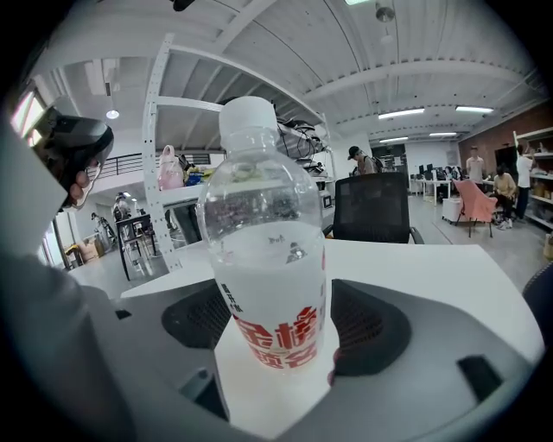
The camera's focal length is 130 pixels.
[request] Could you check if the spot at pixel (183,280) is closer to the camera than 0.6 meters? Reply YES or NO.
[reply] YES
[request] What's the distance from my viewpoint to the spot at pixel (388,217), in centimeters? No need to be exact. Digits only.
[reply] 68
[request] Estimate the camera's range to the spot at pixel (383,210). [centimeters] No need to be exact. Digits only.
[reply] 71
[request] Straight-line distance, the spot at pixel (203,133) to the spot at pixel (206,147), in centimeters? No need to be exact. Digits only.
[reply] 29
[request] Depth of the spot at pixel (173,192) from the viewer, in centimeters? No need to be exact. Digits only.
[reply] 41
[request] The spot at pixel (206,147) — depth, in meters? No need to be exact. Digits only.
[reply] 0.97
